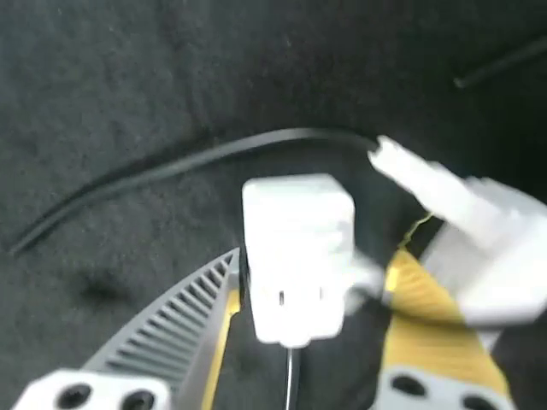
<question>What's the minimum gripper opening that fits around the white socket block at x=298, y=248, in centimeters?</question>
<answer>I'd put it at 2.8 centimeters.</answer>
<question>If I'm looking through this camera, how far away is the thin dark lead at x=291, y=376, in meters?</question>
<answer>The camera is 0.152 meters from the thin dark lead at x=291, y=376.</answer>
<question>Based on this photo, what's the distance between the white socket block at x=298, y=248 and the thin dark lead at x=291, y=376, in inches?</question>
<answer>About 2.9 inches, straight-line.</answer>
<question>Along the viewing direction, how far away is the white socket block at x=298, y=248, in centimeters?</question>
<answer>The white socket block at x=298, y=248 sits about 10.3 centimeters away.</answer>
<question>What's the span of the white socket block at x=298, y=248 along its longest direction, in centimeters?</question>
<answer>Best guess, 4.9 centimeters.</answer>
